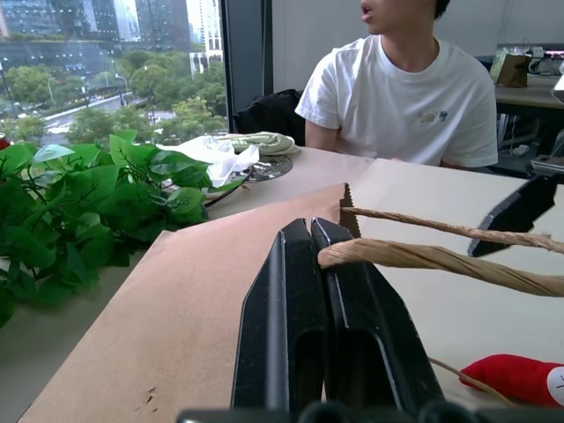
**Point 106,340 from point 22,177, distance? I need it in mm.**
approximately 278 mm

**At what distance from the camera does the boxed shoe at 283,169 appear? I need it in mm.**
not in view

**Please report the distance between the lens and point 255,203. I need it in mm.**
approximately 556 mm

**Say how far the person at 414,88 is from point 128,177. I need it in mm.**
approximately 709 mm

